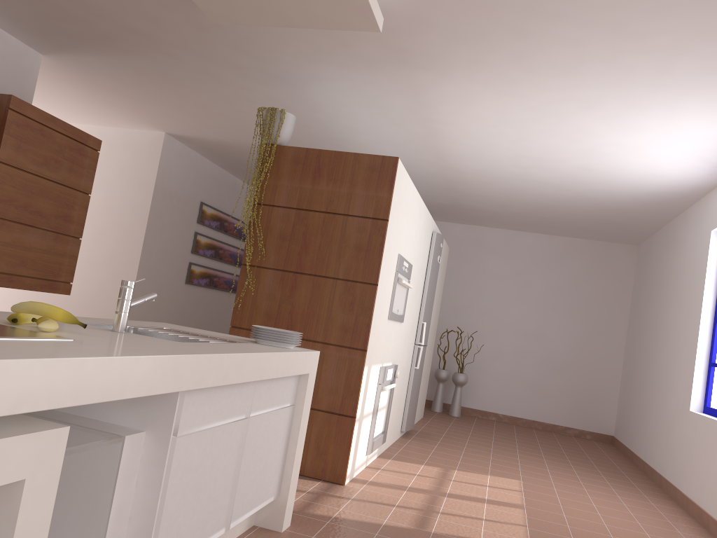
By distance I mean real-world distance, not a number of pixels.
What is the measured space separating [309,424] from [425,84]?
222 cm

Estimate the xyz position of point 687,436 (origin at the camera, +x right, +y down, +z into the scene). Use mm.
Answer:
(2536, 1291, 4779)

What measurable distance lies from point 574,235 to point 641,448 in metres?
2.81

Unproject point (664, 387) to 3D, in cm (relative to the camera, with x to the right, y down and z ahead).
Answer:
(279, 108, 567)

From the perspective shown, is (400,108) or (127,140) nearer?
(400,108)

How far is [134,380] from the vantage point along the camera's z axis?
57.2 inches

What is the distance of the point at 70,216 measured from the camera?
453 cm

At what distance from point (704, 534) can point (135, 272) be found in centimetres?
515

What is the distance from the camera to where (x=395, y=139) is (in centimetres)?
513

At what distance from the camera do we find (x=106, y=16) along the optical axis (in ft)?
12.1

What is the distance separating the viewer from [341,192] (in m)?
3.88

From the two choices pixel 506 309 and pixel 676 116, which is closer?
pixel 676 116

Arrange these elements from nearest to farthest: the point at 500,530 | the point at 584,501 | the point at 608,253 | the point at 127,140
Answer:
the point at 500,530, the point at 584,501, the point at 127,140, the point at 608,253

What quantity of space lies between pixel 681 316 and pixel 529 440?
2.21 metres

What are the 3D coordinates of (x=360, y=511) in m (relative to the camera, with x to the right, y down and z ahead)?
(0.01, 1.25, 3.22)

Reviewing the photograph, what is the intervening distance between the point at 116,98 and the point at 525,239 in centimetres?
527

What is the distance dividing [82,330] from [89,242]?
15.7ft

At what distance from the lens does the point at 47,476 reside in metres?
1.27

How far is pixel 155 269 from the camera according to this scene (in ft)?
20.9

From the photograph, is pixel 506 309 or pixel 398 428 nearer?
pixel 398 428

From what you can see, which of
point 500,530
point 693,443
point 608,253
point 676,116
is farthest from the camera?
point 608,253

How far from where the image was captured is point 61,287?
4547 mm

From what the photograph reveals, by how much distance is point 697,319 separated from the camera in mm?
4965
